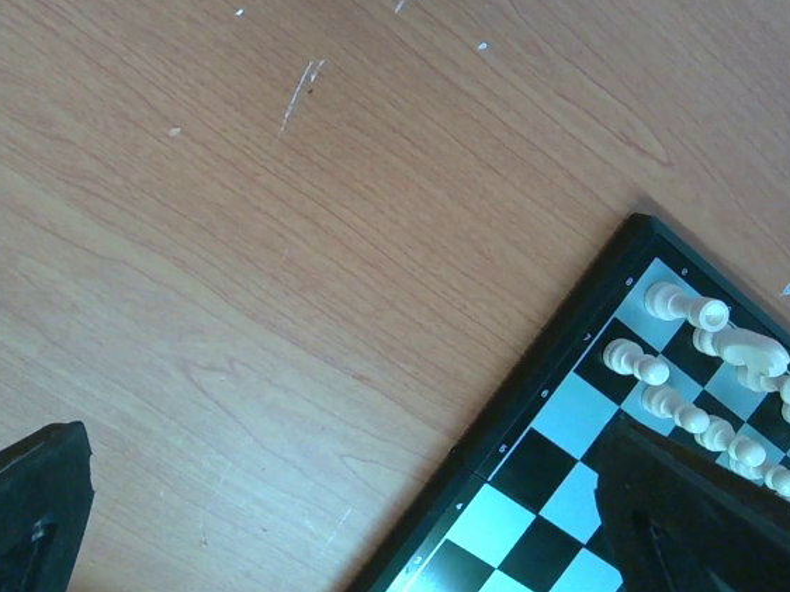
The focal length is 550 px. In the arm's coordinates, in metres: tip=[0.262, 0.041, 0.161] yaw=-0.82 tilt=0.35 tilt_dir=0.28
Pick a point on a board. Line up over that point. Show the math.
Board: pixel (503, 522)
Where the gripper would land: (289, 296)
Offset right in the image ≈ 0.098 m
Offset up in the image ≈ -0.109 m
Image right, in the arm's axes = (cos(yaw), sin(yaw)) = (cos(-0.82), sin(-0.82)) = (0.682, -0.731)
Image up, in the arm's axes = (-sin(yaw), cos(yaw)) = (0.731, 0.682)
Move = offset right · image right + offset up · image up = 0.098 · (0.682, -0.731) + (-0.109) · (0.731, 0.682) = (-0.013, -0.146) m
New position = tip + move = (0.262, 0.041) + (-0.013, -0.146) = (0.249, -0.105) m
Length of the move = √((-0.013)² + (-0.146)²) = 0.147 m
Lined up before moving (within 0.02 m)? 0.147 ≥ 0.02, so no
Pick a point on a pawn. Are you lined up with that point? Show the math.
Pawn: pixel (624, 357)
Where the gripper would land: (289, 296)
Offset right in the image ≈ 0.146 m
Offset up in the image ≈ -0.028 m
Image right, in the arm's axes = (cos(yaw), sin(yaw)) = (cos(-0.82), sin(-0.82)) = (0.682, -0.731)
Image up, in the arm's axes = (-sin(yaw), cos(yaw)) = (0.731, 0.682)
Move = offset right · image right + offset up · image up = 0.146 · (0.682, -0.731) + (-0.028) · (0.731, 0.682) = (0.079, -0.126) m
New position = tip + move = (0.262, 0.041) + (0.079, -0.126) = (0.341, -0.085) m
Length of the move = √(0.079² + (-0.126)²) = 0.149 m
Lined up (within 0.02 m)? 0.149 ≥ 0.02, so no
